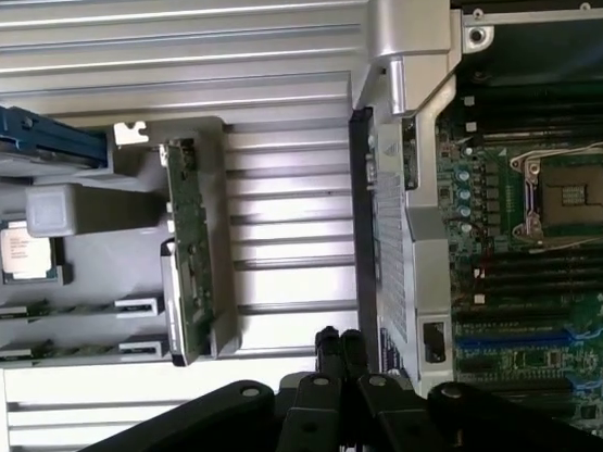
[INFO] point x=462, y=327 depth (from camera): 352 mm
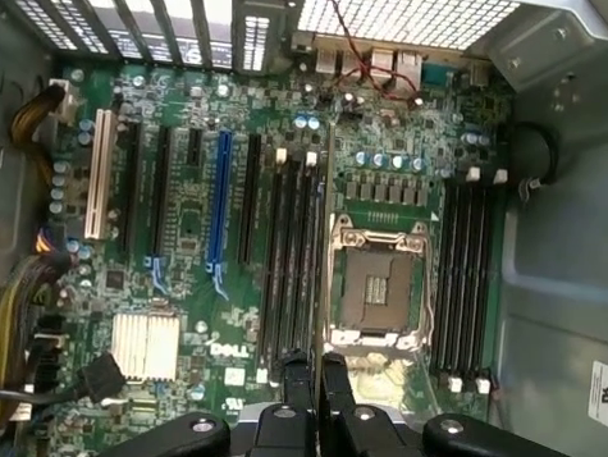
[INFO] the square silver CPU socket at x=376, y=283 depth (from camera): 361 mm
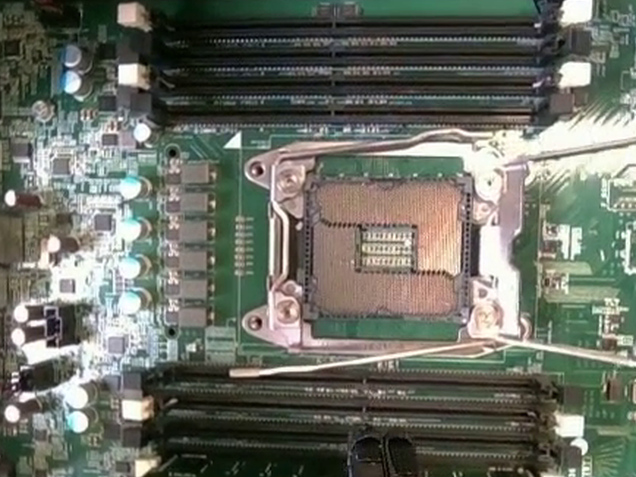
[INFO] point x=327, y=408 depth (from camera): 204 mm
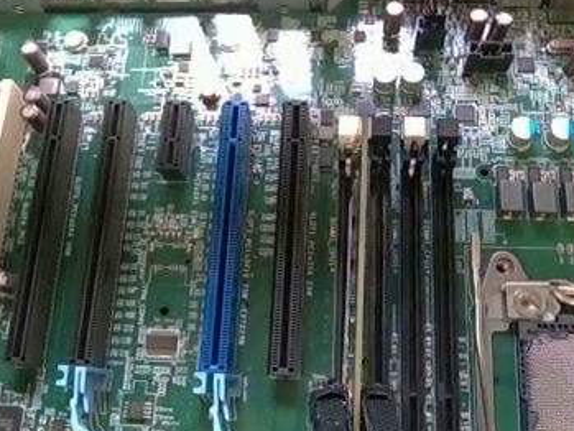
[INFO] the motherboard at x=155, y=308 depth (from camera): 208 mm
